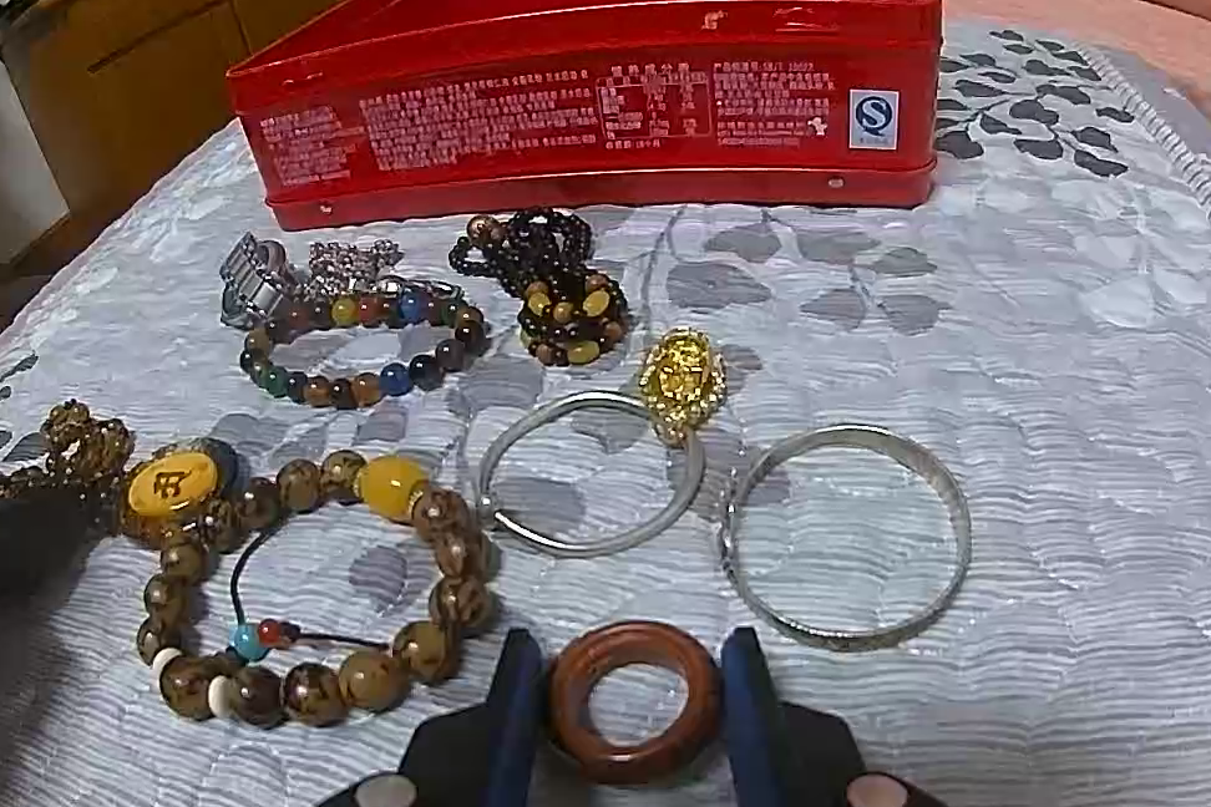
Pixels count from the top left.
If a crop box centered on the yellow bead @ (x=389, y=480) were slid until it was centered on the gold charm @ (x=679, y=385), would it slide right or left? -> right
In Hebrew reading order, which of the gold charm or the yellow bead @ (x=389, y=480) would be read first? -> the gold charm
